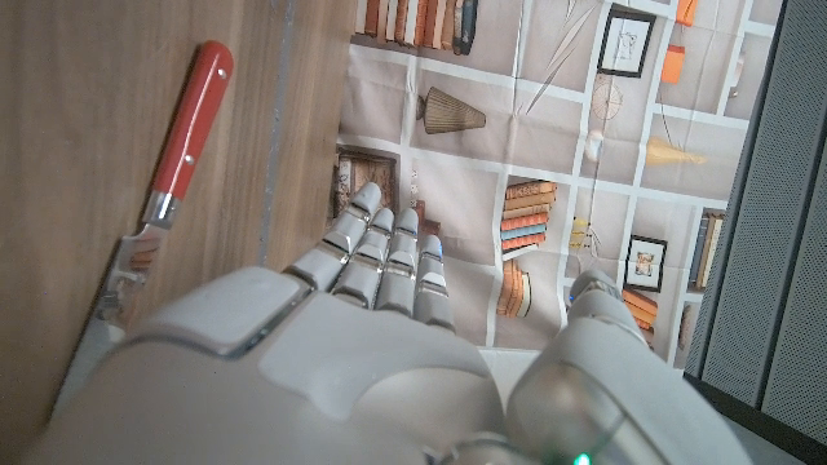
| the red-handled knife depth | 136 millimetres. |
